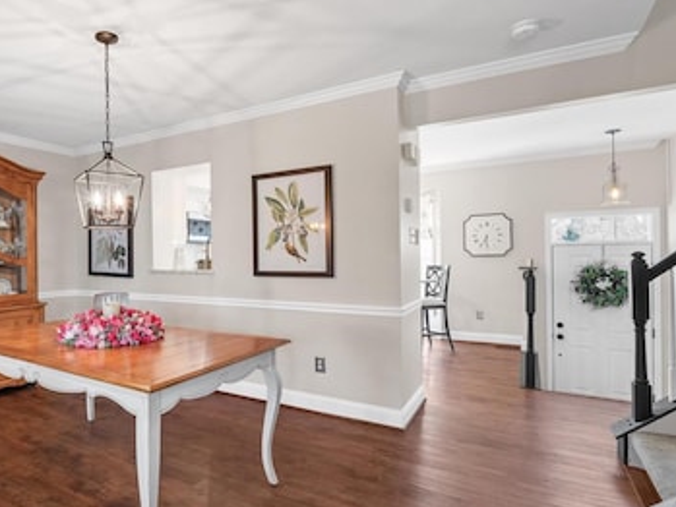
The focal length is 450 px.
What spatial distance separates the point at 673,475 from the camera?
2647mm

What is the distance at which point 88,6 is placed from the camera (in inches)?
78.5

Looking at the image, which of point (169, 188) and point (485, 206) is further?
point (485, 206)

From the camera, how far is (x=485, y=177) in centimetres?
698

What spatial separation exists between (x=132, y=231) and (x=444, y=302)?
13.8 feet

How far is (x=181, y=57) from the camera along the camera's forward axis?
2.64m

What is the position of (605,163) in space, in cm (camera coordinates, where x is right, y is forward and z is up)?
(309, 631, 109)

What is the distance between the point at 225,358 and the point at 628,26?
2793 mm

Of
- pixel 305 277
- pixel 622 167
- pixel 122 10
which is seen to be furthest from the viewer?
pixel 622 167

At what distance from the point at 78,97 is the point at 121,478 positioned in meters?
2.74

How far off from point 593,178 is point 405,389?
4.36 meters

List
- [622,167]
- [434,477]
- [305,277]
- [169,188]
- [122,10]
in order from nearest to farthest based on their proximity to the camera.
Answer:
[122,10], [434,477], [305,277], [169,188], [622,167]

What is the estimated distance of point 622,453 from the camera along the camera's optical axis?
303cm

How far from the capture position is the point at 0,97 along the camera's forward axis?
9.82ft

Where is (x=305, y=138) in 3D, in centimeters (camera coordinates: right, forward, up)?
(-31, 358, 91)

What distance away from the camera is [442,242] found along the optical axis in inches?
287

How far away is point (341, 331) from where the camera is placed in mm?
3493

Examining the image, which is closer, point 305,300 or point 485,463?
point 485,463

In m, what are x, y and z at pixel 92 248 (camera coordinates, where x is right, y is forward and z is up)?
(-2.75, 4.52, 0.05)

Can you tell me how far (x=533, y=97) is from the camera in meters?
3.22

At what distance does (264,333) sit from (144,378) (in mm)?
2156

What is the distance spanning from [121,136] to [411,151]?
2.82 m

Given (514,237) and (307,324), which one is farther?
(514,237)
